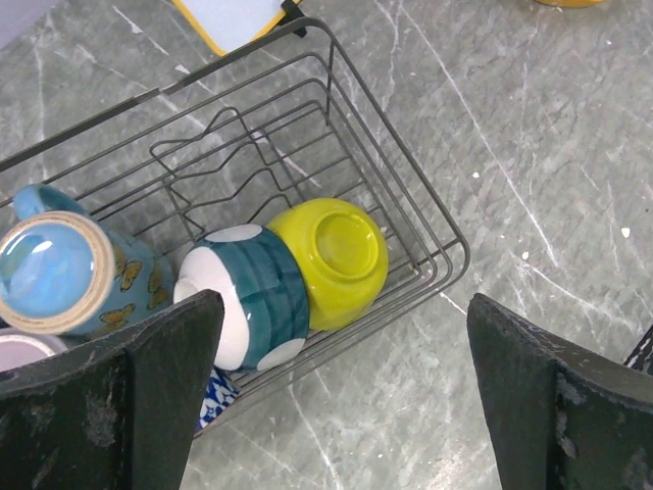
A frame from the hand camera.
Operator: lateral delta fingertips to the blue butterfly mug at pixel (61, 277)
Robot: 19.4 centimetres to the left
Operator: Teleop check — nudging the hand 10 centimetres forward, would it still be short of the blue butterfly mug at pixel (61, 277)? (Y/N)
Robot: N
